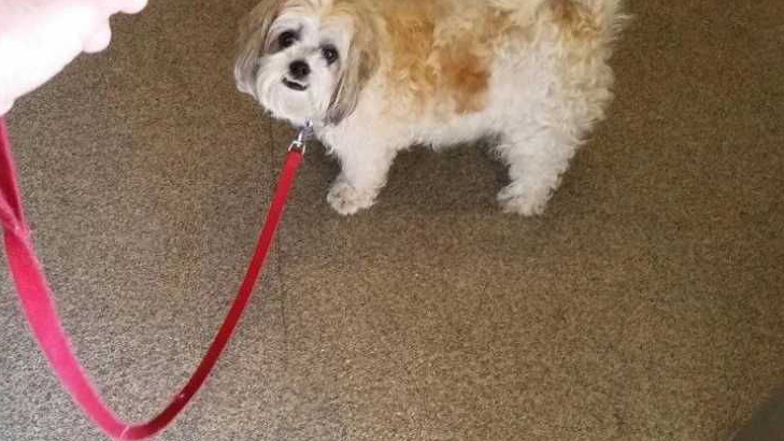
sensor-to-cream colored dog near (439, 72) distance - 2.21 meters
